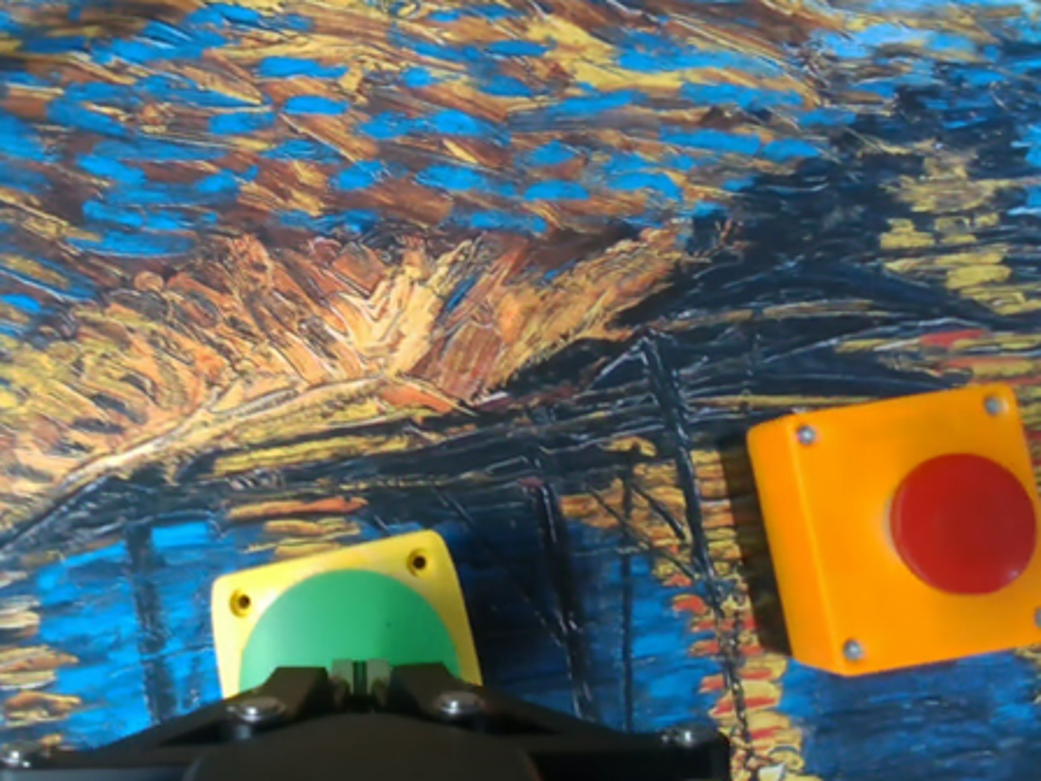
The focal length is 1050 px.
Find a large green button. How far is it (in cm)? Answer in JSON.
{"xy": [326, 619], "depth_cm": 28.1}
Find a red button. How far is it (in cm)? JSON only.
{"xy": [914, 533], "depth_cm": 28.9}
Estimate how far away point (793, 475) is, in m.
0.316
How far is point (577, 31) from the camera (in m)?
0.402
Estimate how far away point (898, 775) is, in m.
0.361
